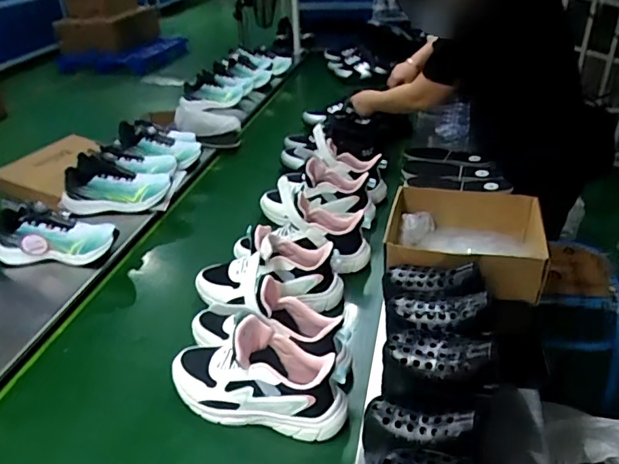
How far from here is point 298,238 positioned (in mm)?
965

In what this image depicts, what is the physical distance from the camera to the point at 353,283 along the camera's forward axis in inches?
39.89

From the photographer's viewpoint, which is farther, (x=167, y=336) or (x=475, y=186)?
(x=475, y=186)

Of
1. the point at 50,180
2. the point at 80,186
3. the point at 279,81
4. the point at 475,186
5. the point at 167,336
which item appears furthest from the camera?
the point at 279,81

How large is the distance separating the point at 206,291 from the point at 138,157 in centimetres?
48.5

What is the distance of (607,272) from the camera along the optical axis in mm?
1133

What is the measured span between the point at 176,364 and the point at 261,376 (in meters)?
0.160

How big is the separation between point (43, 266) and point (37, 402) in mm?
305

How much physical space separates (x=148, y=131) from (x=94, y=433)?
2.589 feet

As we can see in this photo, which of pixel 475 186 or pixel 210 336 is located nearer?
pixel 210 336

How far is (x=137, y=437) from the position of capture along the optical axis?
0.752 metres

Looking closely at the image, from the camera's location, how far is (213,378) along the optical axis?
0.712 metres

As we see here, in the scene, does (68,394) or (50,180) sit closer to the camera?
(68,394)

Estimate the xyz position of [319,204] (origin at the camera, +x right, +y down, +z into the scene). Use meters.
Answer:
(0.022, -0.060, 1.090)

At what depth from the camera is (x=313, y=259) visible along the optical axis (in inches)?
36.11

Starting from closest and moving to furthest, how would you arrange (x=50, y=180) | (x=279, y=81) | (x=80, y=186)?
1. (x=80, y=186)
2. (x=50, y=180)
3. (x=279, y=81)

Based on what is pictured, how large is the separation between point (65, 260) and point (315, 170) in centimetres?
54.6

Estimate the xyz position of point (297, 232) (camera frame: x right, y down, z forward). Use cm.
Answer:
(-2.3, 0.1, 95.6)

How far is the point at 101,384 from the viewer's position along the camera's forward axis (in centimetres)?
83.1

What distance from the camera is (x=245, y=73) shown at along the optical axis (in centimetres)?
180.9

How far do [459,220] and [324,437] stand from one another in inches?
22.32

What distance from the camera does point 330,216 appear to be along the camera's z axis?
39.15 inches

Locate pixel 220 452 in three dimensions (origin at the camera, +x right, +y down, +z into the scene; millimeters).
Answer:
(-123, 302, 682)
